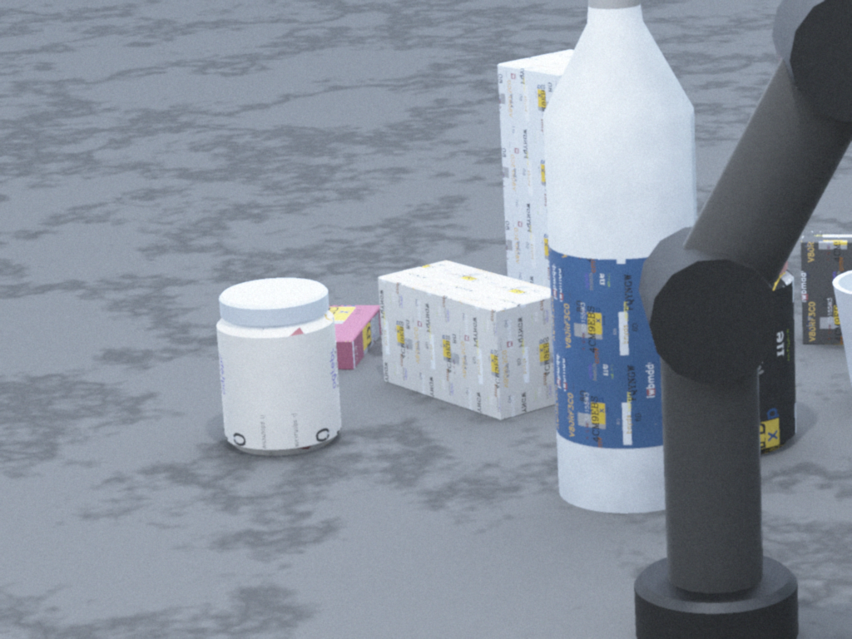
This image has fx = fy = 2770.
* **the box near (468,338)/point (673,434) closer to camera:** point (673,434)
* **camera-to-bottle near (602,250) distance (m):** 1.60
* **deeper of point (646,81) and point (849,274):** point (849,274)
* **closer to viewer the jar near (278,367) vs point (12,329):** jar near (278,367)
